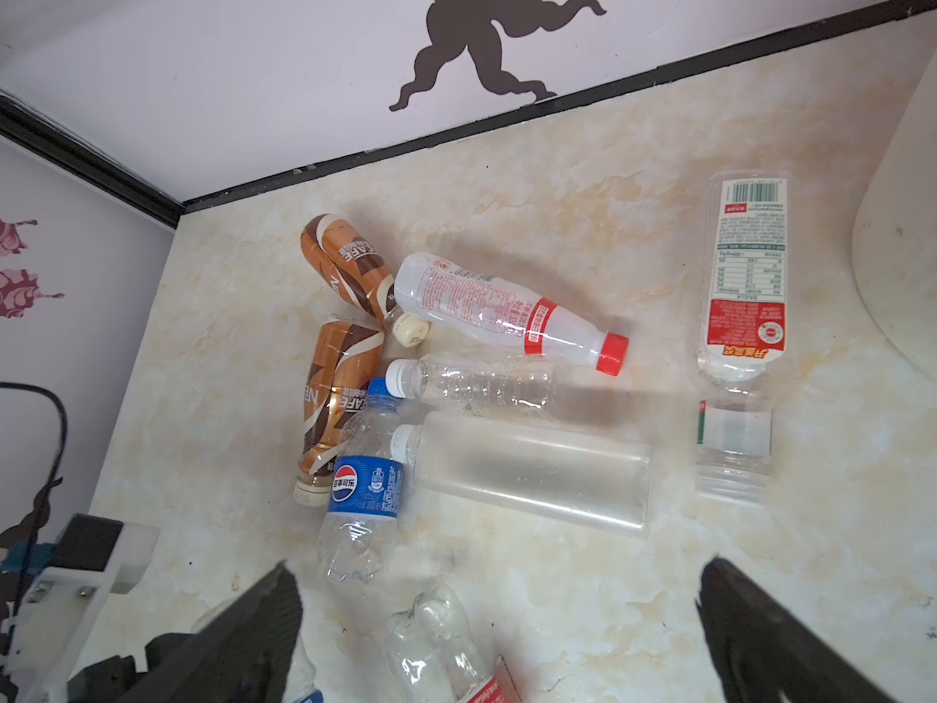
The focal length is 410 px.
### If I drag the red-and-white labelled bottle at column 745, row 278 straight toward the red-capped bottle at column 499, row 310, which way does it move in the image, left or right?
A. right
B. left
B

### Sliding the red-and-white labelled bottle at column 745, row 278 away from the red-capped bottle at column 499, row 310? Push it right or left, as the camera sees it?
A. right
B. left
A

